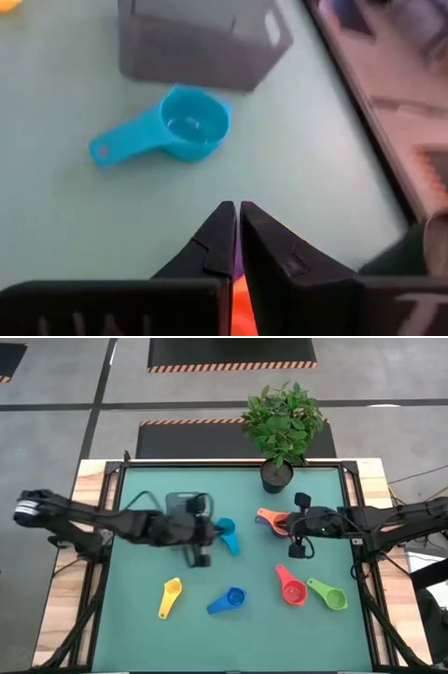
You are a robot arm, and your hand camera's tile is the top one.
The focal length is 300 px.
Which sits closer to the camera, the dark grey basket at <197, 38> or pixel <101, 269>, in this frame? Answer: Going with pixel <101, 269>.
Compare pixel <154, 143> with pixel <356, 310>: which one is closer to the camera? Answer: The closer one is pixel <356, 310>.
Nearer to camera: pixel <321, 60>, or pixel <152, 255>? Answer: Should be pixel <152, 255>.
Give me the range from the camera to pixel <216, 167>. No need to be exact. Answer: Somewhere near 319 mm.
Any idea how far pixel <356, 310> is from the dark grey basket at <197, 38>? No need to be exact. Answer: Somewhere around 303 mm.
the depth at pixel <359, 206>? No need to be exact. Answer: 366 mm.
